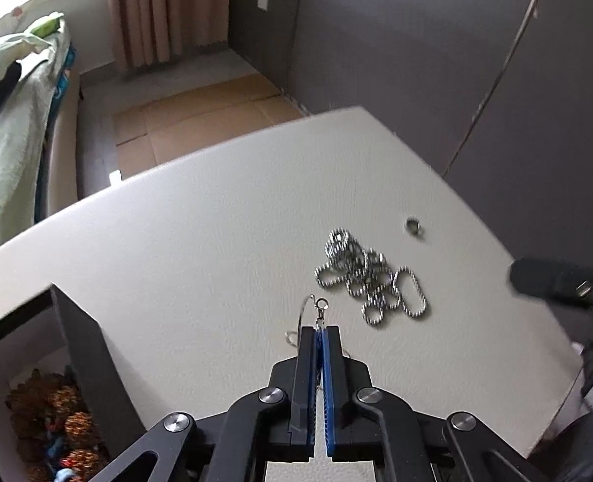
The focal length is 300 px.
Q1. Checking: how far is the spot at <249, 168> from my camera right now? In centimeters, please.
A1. Looks like 24.8 centimeters.

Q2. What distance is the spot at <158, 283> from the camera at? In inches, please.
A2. The spot at <158, 283> sits about 7.3 inches away.

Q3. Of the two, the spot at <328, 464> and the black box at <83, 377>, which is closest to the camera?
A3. The black box at <83, 377> is closer to the camera.

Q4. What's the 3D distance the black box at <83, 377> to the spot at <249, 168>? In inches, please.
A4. Approximately 7.8 inches.

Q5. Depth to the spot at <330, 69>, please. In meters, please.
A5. Looks like 0.825 meters.

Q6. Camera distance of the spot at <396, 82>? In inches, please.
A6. Close to 25.0 inches.

